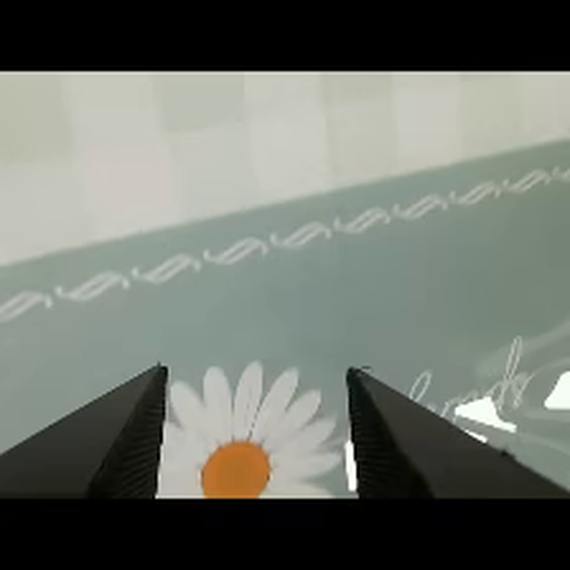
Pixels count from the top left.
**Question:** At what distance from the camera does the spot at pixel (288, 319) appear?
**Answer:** 31.3cm.

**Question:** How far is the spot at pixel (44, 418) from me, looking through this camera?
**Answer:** 28.1cm.

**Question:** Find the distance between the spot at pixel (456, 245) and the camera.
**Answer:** 33.9cm.

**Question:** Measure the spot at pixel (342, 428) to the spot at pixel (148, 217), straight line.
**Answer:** 15.6cm.

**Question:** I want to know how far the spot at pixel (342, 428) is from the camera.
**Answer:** 33.6cm.

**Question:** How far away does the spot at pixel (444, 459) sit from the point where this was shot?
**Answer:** 8.1cm.

